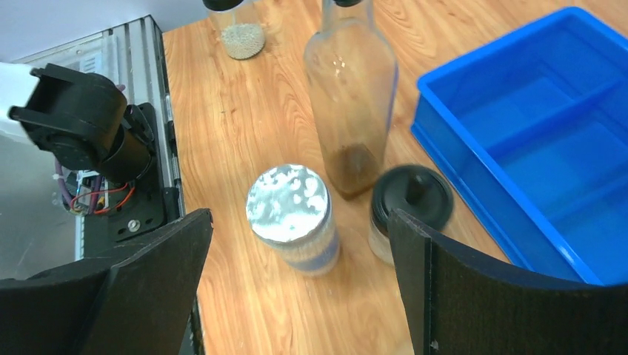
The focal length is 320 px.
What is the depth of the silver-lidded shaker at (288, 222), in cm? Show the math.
True span ≈ 5.3 cm
Endpoints: (252, 229), (331, 214)
Apparent span = sqrt((331 - 252)^2 + (229 - 214)^2) = 80 px
Distance from the camera = focal length * true span / apparent span = 320 * 5.3 / 80 = 21.2 cm
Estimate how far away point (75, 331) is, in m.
0.07
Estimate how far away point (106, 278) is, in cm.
7.4
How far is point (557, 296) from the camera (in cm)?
4.7
